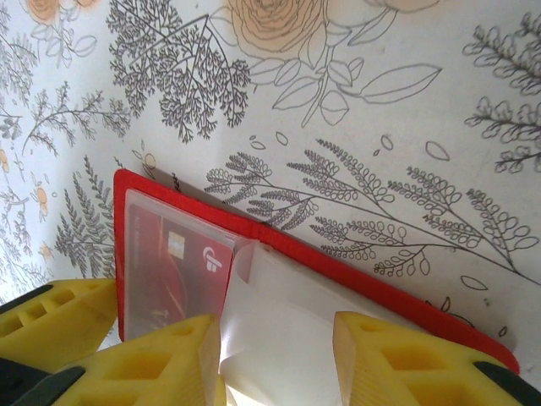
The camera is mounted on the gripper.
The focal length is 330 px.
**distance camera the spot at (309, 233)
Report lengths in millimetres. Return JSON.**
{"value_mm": 113}

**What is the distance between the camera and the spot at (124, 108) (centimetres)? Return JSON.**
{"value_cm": 15.4}

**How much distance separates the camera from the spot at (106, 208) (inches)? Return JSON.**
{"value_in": 7.1}

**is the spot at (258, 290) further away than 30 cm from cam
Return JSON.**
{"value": false}

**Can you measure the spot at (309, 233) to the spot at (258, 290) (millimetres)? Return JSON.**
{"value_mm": 30}

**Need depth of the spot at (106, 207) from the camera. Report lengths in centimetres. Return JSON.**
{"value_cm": 18.1}

